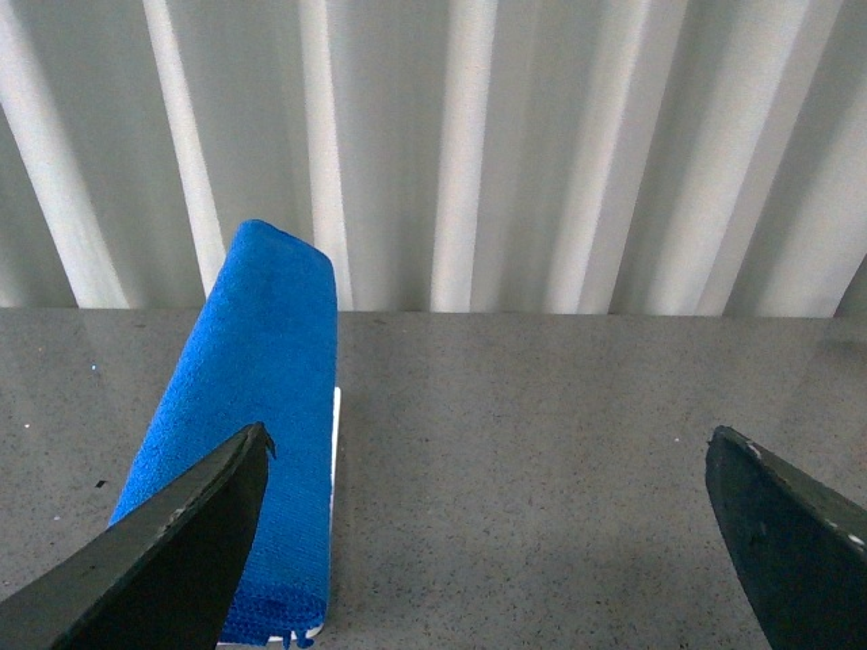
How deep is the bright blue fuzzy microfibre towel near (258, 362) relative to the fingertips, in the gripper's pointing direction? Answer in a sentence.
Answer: Only counting the approach direction, the bright blue fuzzy microfibre towel is forward of the fingertip plane by 19.7 cm.
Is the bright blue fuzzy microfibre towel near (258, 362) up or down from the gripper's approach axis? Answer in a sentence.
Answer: For pointing at the bright blue fuzzy microfibre towel near (258, 362), the required vertical shift in gripper coordinates is down.
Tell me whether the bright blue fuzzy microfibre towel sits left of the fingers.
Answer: Yes
